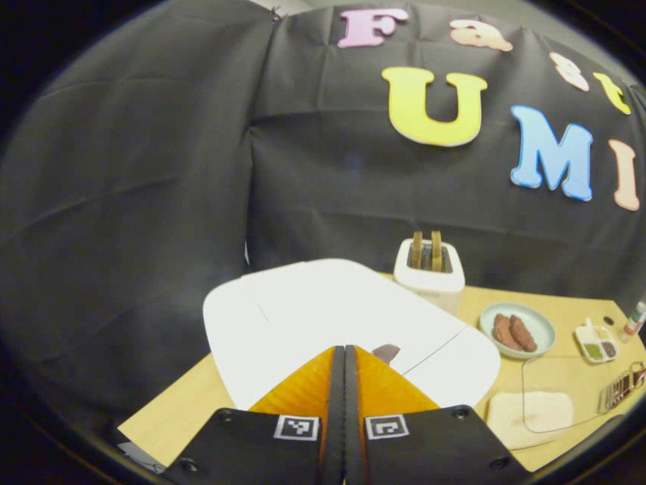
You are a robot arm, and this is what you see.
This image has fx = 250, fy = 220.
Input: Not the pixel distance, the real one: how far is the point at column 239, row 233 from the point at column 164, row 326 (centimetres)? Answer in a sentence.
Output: The distance from the point at column 239, row 233 to the point at column 164, row 326 is 50.7 cm.
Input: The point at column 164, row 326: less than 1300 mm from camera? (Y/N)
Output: Y
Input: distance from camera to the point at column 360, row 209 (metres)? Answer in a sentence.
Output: The depth of the point at column 360, row 209 is 0.735 m.
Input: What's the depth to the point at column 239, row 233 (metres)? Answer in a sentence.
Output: The point at column 239, row 233 is at a depth of 0.933 m.
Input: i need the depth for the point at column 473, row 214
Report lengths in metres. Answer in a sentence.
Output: The distance between the lens and the point at column 473, row 214 is 0.594 m.
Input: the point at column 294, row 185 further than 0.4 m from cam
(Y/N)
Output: Y
